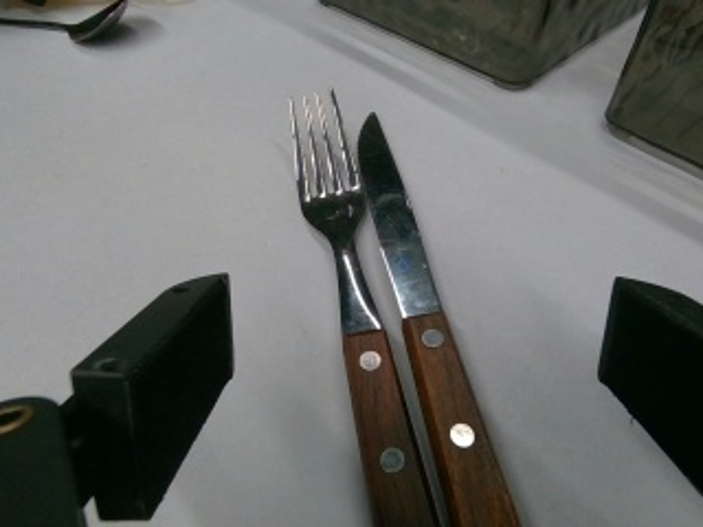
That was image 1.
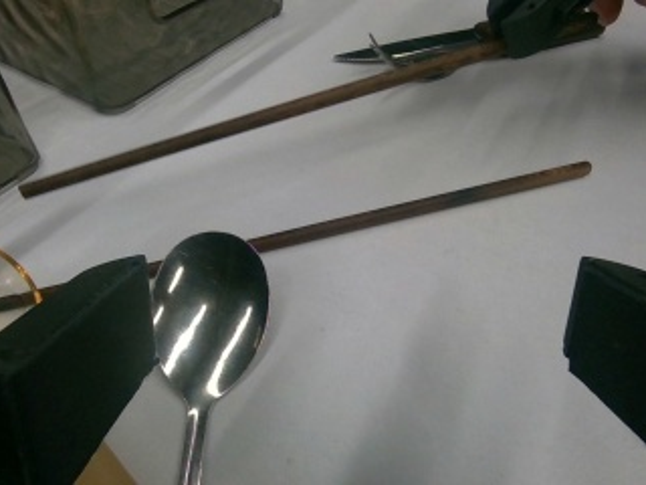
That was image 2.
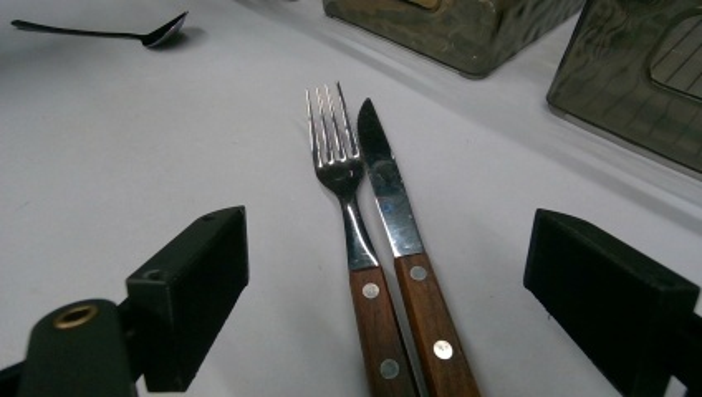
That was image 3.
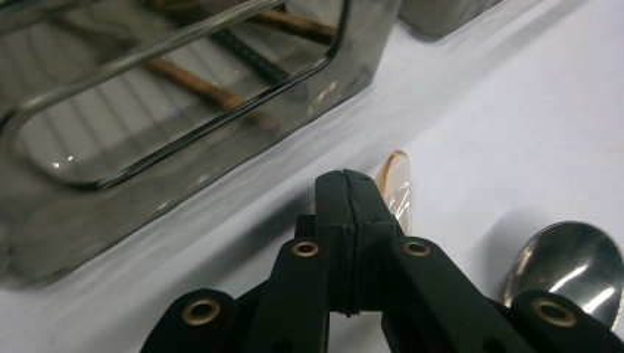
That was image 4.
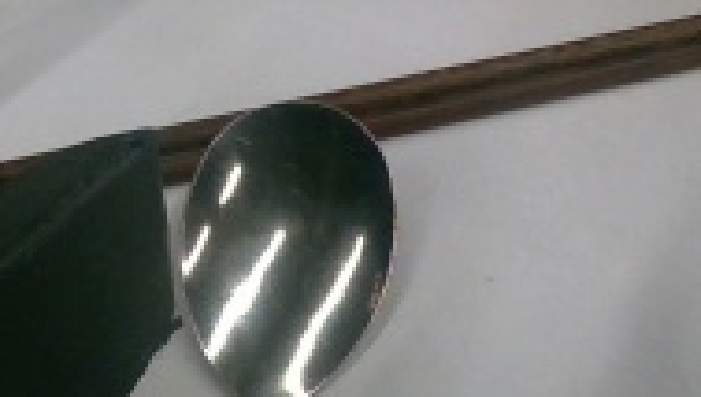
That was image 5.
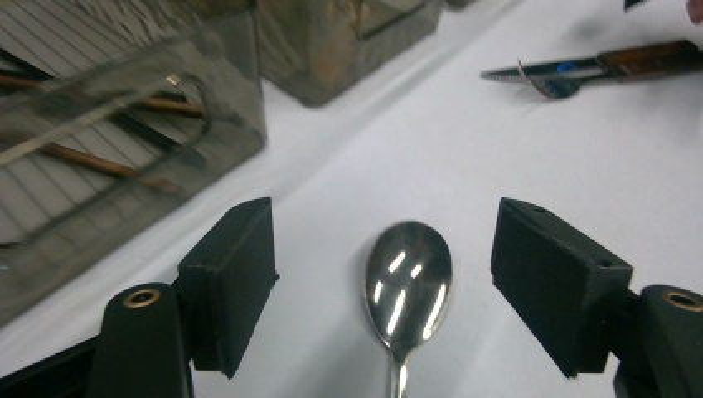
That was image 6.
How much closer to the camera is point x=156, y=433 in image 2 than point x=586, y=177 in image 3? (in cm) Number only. 4.0
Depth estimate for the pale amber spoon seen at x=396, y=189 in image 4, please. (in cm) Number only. 12.1
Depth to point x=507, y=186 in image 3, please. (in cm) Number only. 16.3
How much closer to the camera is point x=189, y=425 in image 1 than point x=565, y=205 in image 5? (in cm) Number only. 8.2
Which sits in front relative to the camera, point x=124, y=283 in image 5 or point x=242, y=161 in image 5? point x=124, y=283 in image 5
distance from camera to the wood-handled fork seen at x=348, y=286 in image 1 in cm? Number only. 15.1
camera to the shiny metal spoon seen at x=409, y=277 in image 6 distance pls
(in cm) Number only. 14.5
